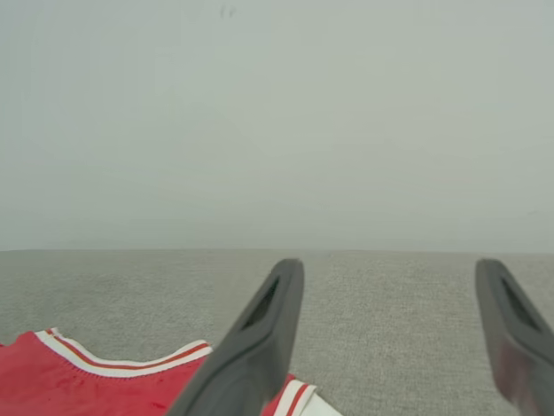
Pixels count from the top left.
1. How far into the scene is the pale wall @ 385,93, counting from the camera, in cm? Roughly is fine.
54cm
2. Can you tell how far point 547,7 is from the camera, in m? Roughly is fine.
0.44m
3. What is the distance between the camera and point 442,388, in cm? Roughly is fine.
24cm
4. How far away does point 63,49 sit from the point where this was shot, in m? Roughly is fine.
0.69m
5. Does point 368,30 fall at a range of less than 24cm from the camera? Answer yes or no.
No
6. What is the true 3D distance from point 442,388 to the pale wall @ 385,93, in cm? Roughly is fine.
39cm
